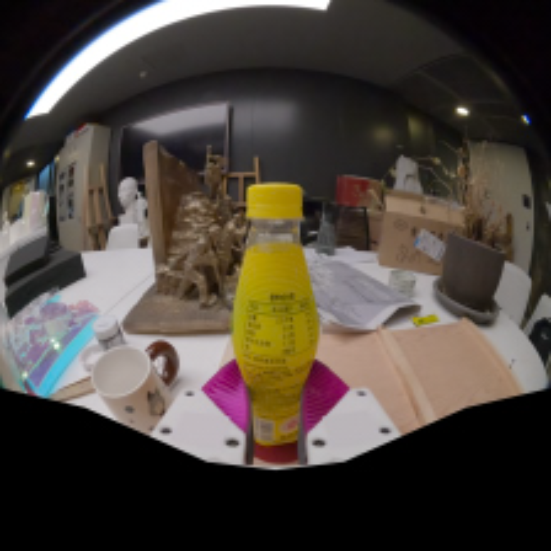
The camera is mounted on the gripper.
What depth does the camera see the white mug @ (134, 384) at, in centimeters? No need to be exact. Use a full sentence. The scene depth at the white mug @ (134, 384) is 20 cm.
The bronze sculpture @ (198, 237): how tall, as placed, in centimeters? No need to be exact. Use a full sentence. As it sits, the bronze sculpture @ (198, 237) is 34 cm tall.
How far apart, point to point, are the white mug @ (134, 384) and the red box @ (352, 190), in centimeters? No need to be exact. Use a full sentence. As the crow flies, the white mug @ (134, 384) to the red box @ (352, 190) is 209 cm.
